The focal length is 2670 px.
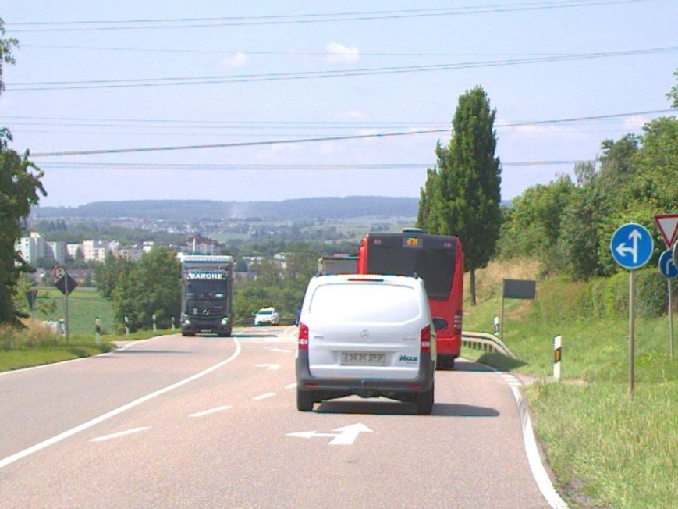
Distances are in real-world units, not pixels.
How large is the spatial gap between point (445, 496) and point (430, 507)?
0.91 m

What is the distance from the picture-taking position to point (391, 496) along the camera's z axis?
67.1 feet

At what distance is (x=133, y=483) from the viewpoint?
71.9 ft

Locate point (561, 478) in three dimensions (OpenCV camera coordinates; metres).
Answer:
(1.93, 1.93, 23.11)

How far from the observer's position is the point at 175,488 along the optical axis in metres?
21.0

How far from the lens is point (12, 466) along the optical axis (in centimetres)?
2371

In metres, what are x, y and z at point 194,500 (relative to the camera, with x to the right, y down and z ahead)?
(-1.08, 1.83, 20.01)

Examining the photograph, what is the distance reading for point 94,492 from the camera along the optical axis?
20747 mm

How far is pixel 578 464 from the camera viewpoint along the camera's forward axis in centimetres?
2535

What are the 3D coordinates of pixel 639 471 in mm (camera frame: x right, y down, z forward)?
(2412, 1734, 21382)

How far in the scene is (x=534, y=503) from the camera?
2017 cm

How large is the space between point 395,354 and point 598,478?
11.5 m

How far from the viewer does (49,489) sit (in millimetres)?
20756

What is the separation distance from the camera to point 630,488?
2136 centimetres
